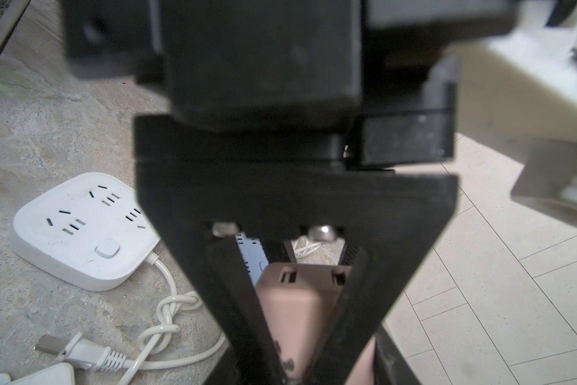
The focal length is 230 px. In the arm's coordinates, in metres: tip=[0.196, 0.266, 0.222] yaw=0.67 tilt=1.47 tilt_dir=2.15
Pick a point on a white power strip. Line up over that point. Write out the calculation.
White power strip: pixel (82, 232)
Where the gripper would land: below the picture
Error right in the picture ≈ -0.112 m
Error up in the picture ≈ 0.108 m
Picture right, in the arm's axes = (cos(yaw), sin(yaw)) = (cos(0.67), sin(0.67)) = (0.784, 0.621)
Picture up, in the arm's axes = (-sin(yaw), cos(yaw)) = (-0.621, 0.784)
Move = error right * picture right + error up * picture up = -0.112 * (0.784, 0.621) + 0.108 * (-0.621, 0.784) = (-0.155, 0.015) m
Goal = tip + move = (0.196, 0.266) + (-0.155, 0.015) = (0.041, 0.281) m
Distance to move = sqrt((-0.155)^2 + 0.015^2) = 0.156 m
Lined up before the move (within 0.02 m)? 0.156 >= 0.02, so no
